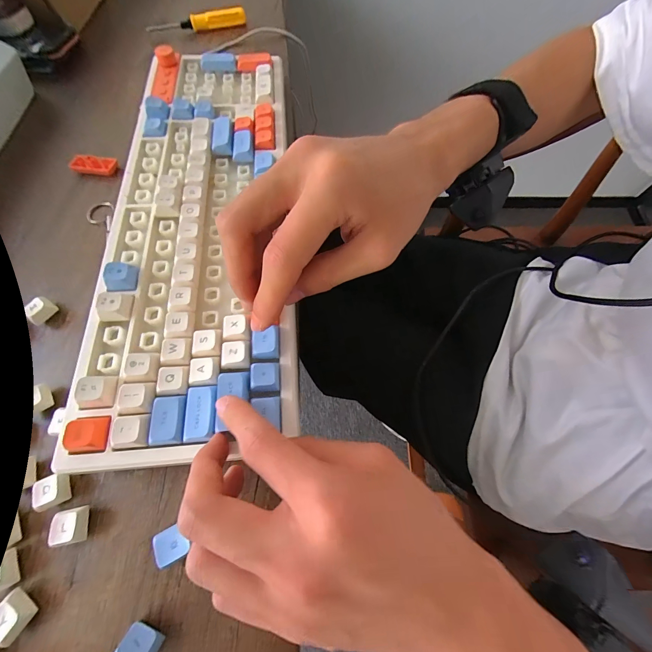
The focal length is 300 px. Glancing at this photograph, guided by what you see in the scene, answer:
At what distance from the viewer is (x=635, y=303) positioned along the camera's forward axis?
21.3cm

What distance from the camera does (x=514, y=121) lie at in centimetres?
20.6

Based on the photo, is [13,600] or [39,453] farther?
[39,453]

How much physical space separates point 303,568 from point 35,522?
0.187m

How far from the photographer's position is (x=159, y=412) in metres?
0.174

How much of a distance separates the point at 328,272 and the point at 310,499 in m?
0.107

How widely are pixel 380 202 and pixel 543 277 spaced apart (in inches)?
14.43

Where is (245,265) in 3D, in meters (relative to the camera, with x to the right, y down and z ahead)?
(-0.042, -0.031, 0.155)

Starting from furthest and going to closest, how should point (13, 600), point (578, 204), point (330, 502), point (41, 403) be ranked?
point (578, 204) → point (41, 403) → point (13, 600) → point (330, 502)

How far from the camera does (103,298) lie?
196 millimetres

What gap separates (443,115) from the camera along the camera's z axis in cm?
19.4

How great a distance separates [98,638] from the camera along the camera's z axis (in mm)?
161

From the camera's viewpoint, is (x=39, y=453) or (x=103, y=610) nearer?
(x=103, y=610)

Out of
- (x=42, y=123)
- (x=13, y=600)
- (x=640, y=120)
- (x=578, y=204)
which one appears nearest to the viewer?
(x=13, y=600)

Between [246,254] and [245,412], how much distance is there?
80 mm

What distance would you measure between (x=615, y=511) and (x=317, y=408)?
731mm

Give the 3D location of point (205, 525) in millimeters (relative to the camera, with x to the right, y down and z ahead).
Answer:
(-47, 77, 116)

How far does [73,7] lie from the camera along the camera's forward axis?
46.0cm

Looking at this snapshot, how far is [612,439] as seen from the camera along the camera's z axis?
0.930 feet

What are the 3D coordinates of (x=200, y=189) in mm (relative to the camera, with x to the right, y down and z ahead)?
(-103, -112, 245)

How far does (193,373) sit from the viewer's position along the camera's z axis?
0.607 feet

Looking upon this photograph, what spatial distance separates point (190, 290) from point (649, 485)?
1.399ft

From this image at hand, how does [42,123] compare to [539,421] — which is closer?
[539,421]
